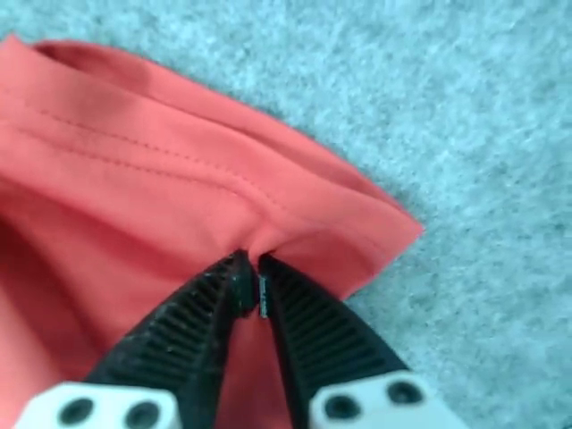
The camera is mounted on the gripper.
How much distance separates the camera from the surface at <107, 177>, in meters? 0.108 m
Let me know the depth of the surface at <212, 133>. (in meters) 0.101 m
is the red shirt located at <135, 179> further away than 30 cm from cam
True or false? false
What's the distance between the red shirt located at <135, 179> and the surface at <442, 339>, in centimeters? 10.6 cm
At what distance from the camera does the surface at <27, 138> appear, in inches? 4.1 in
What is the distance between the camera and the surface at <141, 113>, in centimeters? 10.1 cm
